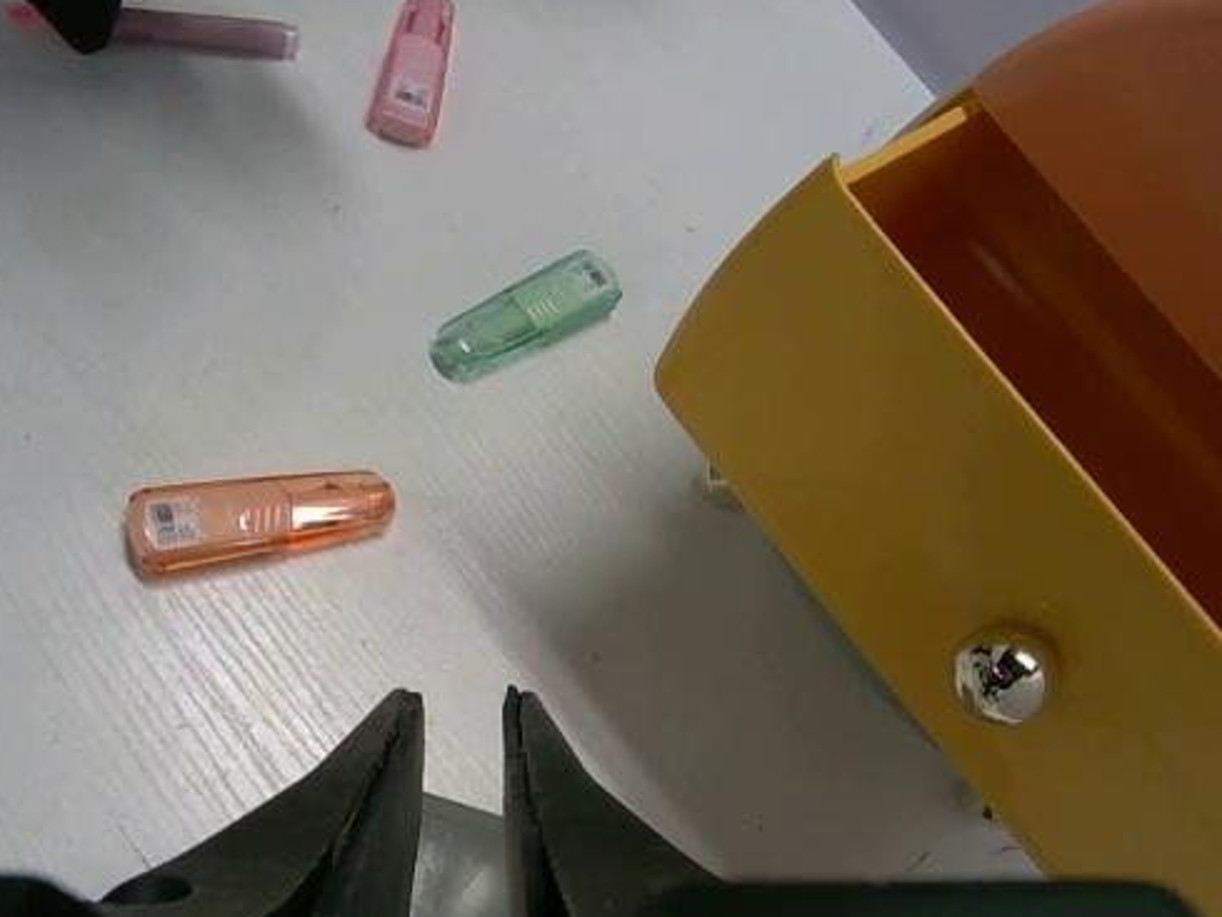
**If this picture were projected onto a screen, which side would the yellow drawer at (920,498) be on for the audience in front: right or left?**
right

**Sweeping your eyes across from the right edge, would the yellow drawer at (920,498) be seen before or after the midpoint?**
before

